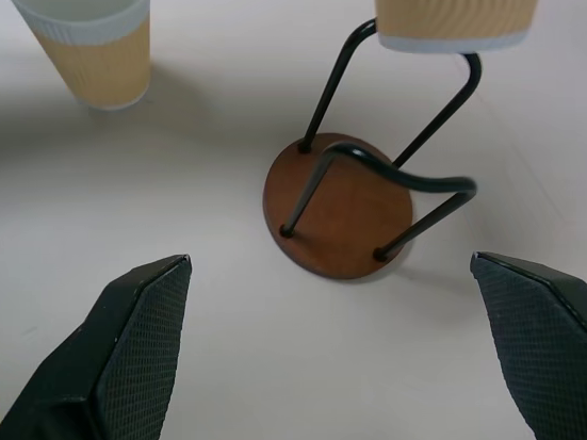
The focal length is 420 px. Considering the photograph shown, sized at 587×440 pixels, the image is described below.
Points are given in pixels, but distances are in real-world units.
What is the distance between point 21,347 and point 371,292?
8.27 inches

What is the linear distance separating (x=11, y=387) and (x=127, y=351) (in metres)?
0.214

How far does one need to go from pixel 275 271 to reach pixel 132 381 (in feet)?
0.681

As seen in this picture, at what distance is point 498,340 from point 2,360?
0.817 ft

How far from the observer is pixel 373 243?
0.285m

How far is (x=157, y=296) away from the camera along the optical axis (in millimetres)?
79

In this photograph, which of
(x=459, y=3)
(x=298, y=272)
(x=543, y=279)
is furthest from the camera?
(x=298, y=272)

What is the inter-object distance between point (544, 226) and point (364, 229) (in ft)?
0.508

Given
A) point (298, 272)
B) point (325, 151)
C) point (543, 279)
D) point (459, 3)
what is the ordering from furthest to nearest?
point (298, 272)
point (325, 151)
point (459, 3)
point (543, 279)

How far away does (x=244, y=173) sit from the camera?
0.956 feet

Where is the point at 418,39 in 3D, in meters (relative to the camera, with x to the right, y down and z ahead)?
(0.049, -0.070, 0.165)

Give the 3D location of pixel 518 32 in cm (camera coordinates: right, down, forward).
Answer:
(8.5, -7.1, 15.9)

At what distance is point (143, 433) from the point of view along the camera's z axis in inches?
2.76

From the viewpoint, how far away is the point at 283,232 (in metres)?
0.268

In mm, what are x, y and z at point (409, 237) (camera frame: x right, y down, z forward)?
(64, 10, 234)

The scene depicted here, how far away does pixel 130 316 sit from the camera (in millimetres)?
68

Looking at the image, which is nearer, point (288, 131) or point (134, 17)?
point (134, 17)

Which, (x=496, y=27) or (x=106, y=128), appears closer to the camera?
(x=496, y=27)

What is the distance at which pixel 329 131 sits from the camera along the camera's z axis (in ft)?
1.027

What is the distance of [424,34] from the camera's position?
0.163 meters

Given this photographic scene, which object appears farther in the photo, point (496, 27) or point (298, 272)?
point (298, 272)

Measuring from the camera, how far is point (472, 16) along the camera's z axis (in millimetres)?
153

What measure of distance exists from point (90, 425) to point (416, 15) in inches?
6.53
